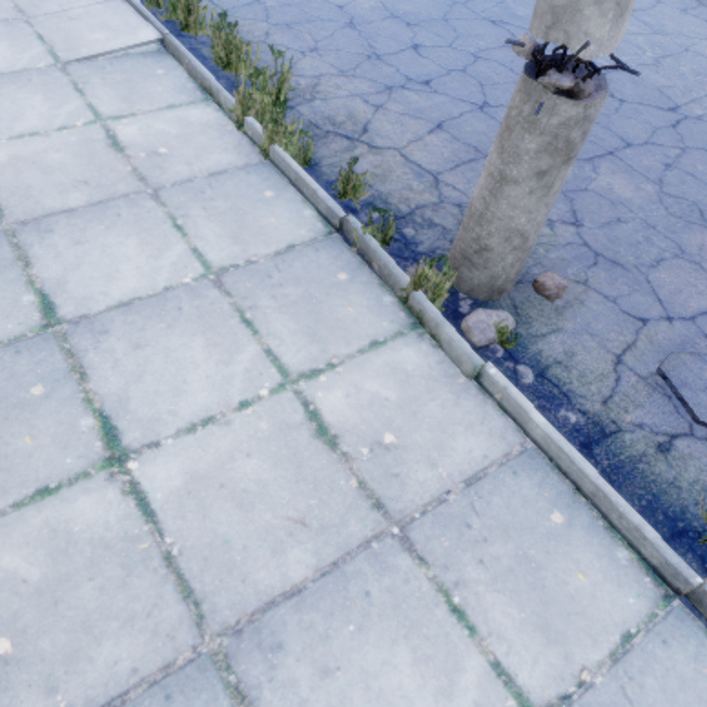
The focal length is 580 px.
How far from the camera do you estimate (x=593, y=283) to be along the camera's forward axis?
436cm

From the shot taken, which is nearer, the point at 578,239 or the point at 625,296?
the point at 625,296

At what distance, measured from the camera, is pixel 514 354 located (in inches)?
149

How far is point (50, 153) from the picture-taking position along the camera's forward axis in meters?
4.32

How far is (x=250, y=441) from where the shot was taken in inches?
121

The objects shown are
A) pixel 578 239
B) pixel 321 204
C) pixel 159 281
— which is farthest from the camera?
pixel 578 239

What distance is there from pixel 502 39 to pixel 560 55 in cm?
427

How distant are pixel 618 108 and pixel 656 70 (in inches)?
53.0

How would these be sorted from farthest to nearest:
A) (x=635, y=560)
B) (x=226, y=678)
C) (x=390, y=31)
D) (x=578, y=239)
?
(x=390, y=31)
(x=578, y=239)
(x=635, y=560)
(x=226, y=678)

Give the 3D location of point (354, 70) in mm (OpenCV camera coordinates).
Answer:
(-7, -2851, 5910)

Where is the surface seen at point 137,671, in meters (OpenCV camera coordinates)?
(-0.88, 1.29, 2.31)

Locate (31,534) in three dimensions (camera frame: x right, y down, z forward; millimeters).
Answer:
(-1469, 825, 2575)

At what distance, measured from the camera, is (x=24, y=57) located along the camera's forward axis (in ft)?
16.8

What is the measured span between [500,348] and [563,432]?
0.66 metres

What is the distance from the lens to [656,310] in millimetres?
4276

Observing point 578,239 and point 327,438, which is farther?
point 578,239

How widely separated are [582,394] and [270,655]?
237 centimetres

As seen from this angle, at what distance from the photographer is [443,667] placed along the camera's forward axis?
2529 millimetres

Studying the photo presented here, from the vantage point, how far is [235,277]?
381 centimetres

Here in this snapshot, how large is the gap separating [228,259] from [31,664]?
8.32 ft

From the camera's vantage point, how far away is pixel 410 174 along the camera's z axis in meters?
4.89

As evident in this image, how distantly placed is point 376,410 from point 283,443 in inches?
22.7

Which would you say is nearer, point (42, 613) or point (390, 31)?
point (42, 613)
